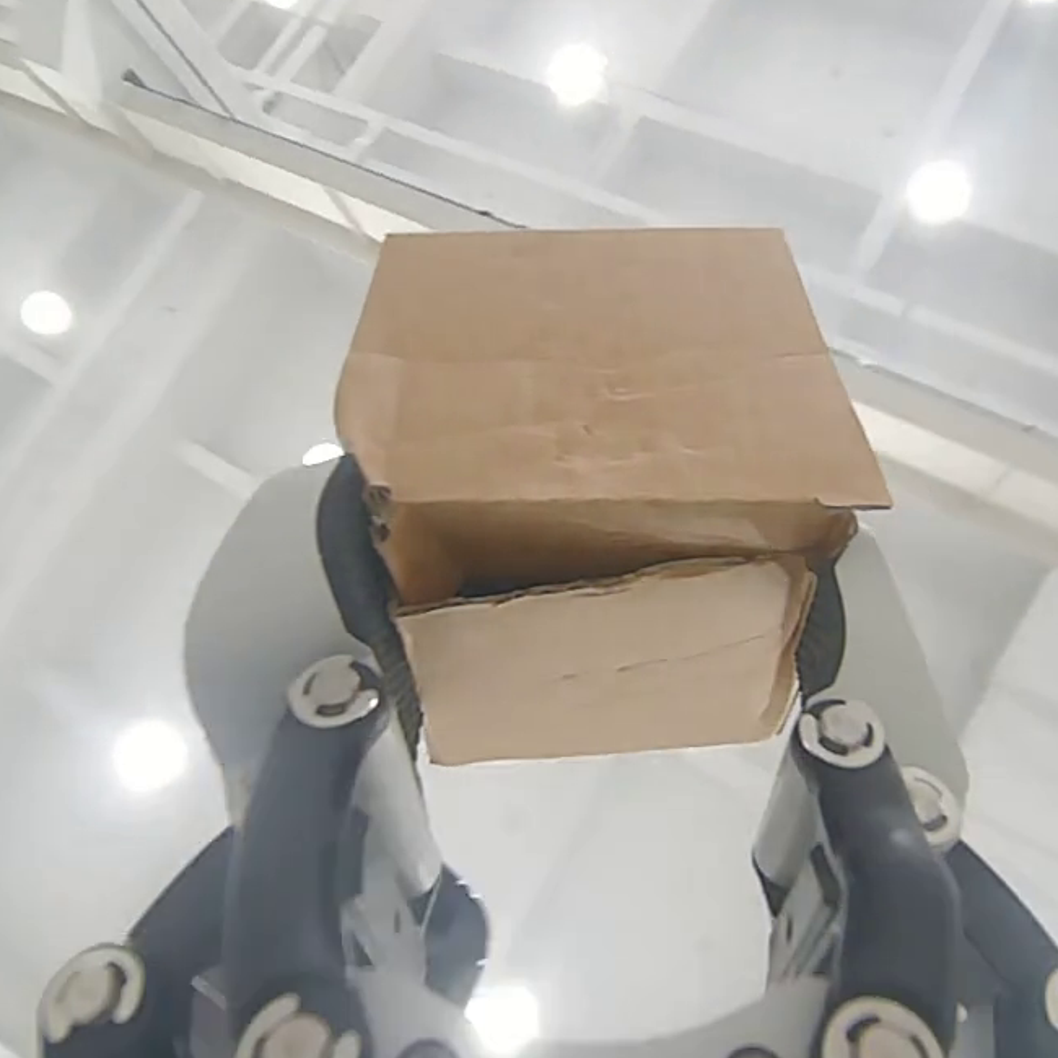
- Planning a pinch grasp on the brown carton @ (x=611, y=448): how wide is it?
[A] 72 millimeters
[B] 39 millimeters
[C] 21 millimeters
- A
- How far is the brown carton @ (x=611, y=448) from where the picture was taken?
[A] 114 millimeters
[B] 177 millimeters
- A
